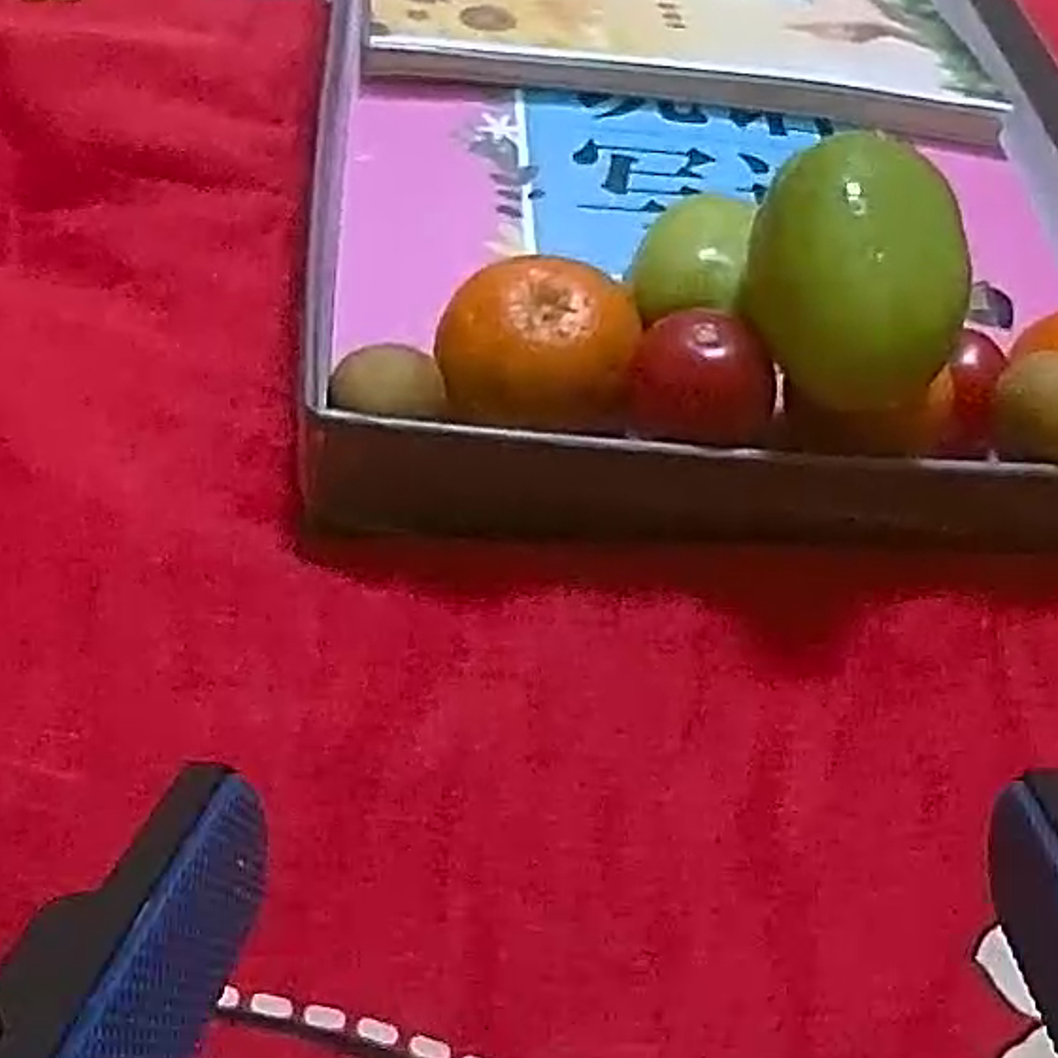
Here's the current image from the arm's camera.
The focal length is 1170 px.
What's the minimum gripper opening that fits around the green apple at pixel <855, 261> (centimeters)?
About 4.2 cm, judging by the image.
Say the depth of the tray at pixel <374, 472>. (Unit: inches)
About 8.4 in from the camera.
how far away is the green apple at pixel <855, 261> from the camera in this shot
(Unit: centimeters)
It's 20.5 cm away.
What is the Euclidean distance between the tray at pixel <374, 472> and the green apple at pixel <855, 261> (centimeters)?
It's about 9.6 cm.
